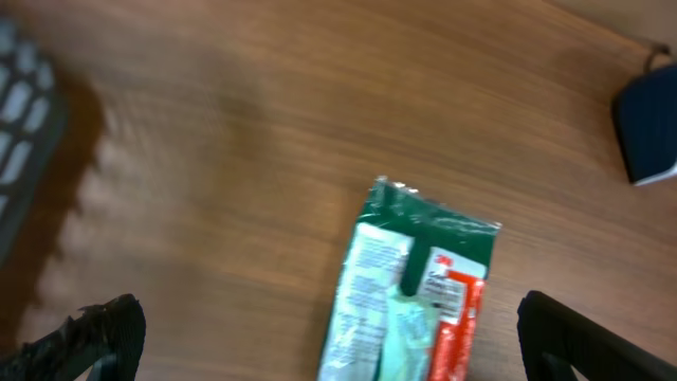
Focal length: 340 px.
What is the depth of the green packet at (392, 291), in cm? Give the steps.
Physical size ≈ 9.7 cm
Opposite edges: (340, 274), (457, 313)
Size in the image = √((457 - 340)² + (313 - 274)²) = 123 px
Distance = focal length × physical size / size in the image = 340 × 9.7 / 123 = 26.8 cm
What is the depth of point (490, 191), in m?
0.347
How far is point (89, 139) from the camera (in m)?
0.276
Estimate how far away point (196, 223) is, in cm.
28.4
